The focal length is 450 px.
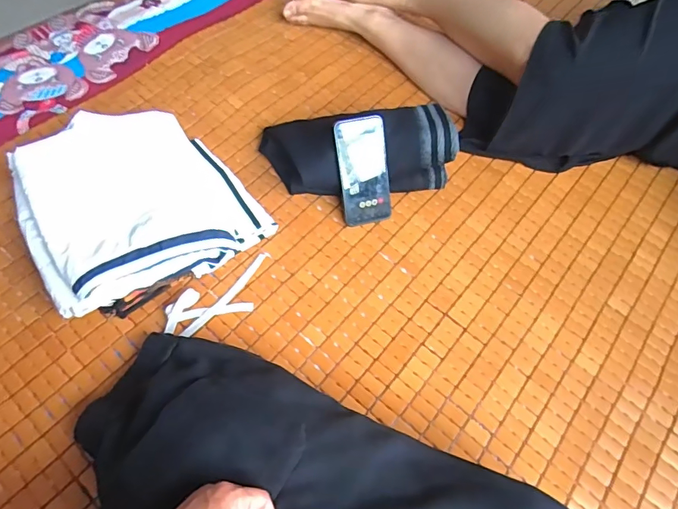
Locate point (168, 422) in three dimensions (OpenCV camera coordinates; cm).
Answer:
(-16.8, 16.6, 44.5)

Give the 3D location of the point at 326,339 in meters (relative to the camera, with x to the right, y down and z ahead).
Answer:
(-0.018, 0.120, 0.634)

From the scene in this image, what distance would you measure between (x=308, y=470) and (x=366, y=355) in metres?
0.21

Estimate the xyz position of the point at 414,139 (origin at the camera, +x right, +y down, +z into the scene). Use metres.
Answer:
(0.116, -0.176, 0.692)

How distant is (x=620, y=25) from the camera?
65.4 centimetres

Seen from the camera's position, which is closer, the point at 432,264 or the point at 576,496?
the point at 576,496

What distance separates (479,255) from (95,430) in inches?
22.84

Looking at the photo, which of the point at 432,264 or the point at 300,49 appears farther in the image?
the point at 300,49

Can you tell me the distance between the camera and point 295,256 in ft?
2.30

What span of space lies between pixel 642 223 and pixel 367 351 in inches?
21.60

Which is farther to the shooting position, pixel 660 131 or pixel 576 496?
pixel 660 131

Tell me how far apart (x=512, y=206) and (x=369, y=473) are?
0.53 m

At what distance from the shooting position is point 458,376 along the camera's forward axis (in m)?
0.61

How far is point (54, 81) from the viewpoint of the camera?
0.85 m

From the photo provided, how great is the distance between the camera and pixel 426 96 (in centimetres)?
90.9

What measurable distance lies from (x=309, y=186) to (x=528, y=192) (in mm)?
395

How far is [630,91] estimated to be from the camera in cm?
67.8

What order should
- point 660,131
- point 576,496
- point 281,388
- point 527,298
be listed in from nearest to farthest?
1. point 281,388
2. point 576,496
3. point 527,298
4. point 660,131

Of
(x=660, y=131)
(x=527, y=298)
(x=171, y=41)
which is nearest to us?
(x=527, y=298)

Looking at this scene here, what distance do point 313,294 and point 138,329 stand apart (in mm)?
248

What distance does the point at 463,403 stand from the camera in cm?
59.5

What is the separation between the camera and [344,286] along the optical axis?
679mm

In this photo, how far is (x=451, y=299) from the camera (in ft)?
2.24
